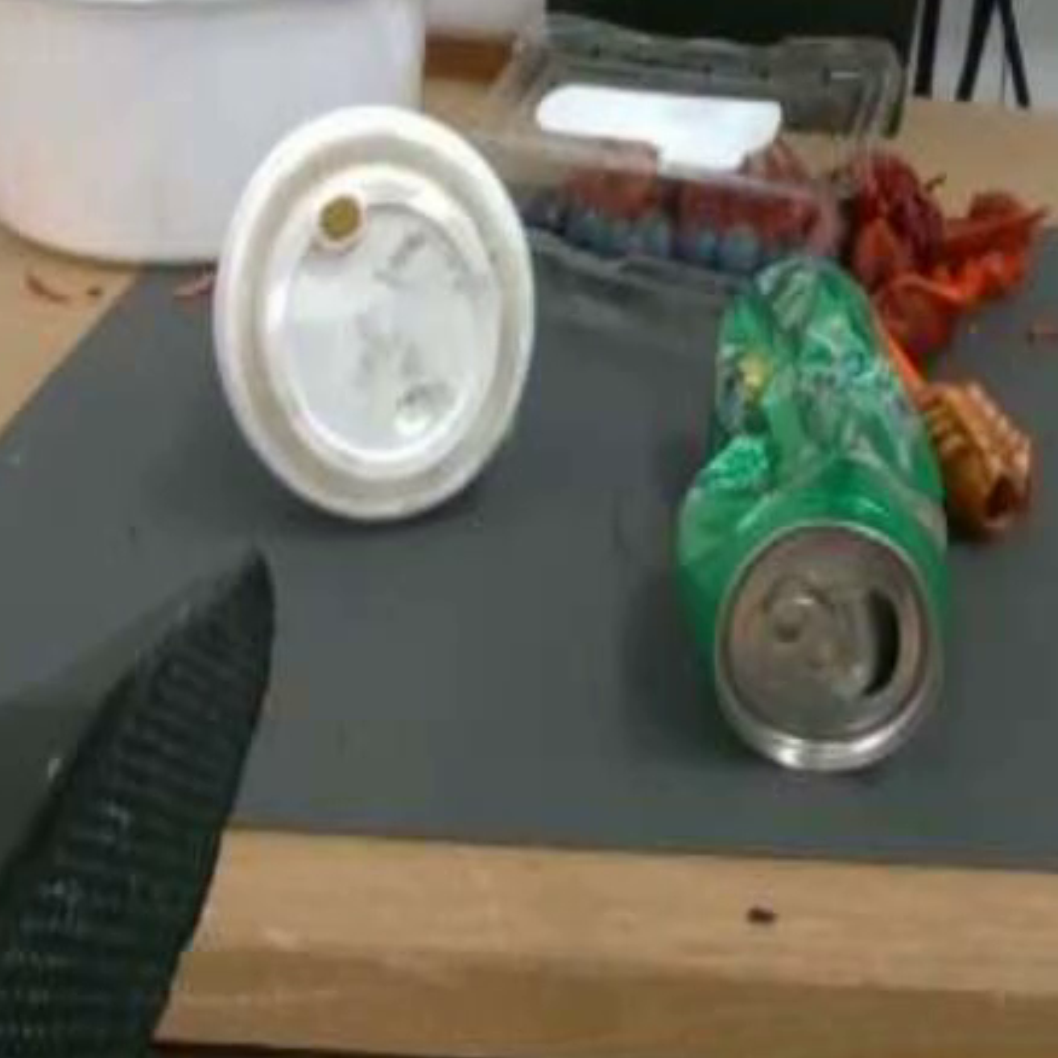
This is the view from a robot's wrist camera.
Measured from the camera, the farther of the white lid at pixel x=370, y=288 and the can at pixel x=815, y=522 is the white lid.
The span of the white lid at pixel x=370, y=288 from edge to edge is 89 millimeters.
